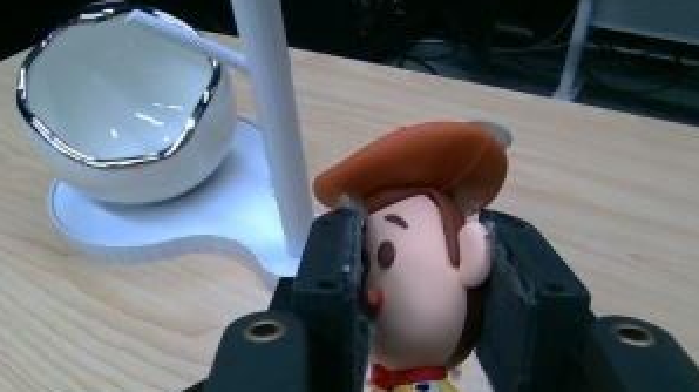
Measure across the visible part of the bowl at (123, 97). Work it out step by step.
Physical size ≈ 13.0 cm
Opposite edges: (61, 26), (192, 186)
Size in pixels = sqrt((192 - 61)^2 + (186 - 26)^2) = 207 px
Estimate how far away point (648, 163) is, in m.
0.388
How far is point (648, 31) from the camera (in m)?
1.435
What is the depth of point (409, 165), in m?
0.099
